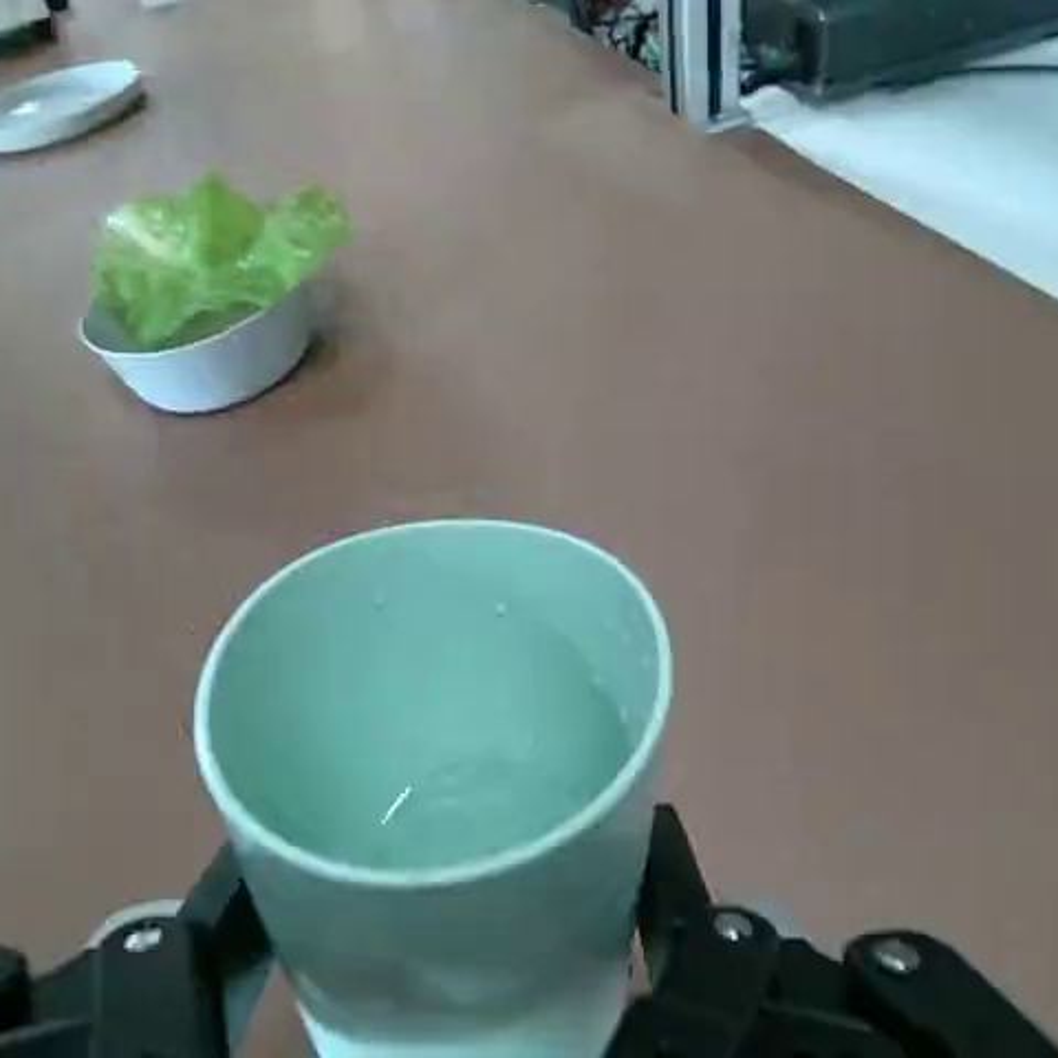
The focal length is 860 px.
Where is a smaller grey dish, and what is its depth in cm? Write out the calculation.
Position in the image: (208, 380)
Opposite edges: (105, 362), (309, 343)
Size in the image = sqrt((309 - 105)^2 + (362 - 343)^2) = 205 px
Real size ≈ 9.9 cm
Distance = focal length * real size / size in the image = 860 * 9.9 / 205 = 41.5 cm
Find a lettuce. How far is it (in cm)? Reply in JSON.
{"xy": [203, 254], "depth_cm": 44.1}
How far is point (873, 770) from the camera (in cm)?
25.2
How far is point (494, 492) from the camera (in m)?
0.362
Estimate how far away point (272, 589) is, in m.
0.137
